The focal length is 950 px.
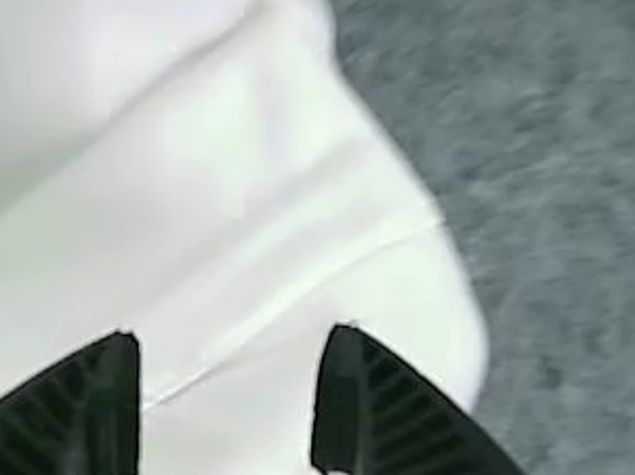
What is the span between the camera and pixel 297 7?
0.216 metres

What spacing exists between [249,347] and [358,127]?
5.5 cm

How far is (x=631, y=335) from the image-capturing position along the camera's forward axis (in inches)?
8.53

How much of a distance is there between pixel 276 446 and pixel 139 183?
0.064m

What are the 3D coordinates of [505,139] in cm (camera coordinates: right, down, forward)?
(4.2, -2.2, 21.8)

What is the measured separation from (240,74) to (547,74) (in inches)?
2.70

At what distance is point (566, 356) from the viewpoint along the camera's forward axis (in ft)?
0.712

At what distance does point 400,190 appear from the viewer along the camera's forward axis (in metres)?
0.213

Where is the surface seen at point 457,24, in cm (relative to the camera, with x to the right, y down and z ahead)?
(3.2, -4.9, 21.9)

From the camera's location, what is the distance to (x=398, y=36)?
0.219 metres

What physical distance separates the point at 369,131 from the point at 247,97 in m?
0.028

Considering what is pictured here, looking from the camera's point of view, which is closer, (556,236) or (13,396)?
(13,396)

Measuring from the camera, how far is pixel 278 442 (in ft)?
0.681

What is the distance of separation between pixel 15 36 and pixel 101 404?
124 millimetres

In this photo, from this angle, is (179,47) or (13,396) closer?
(13,396)

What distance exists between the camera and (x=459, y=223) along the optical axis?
0.715ft

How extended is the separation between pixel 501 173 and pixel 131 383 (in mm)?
119

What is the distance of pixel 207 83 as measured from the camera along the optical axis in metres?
0.211

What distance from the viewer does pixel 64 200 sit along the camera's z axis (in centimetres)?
20.3

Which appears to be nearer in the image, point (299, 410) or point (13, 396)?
point (13, 396)

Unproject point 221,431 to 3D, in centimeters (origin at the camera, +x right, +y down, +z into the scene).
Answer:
(-2.1, 4.2, 20.6)
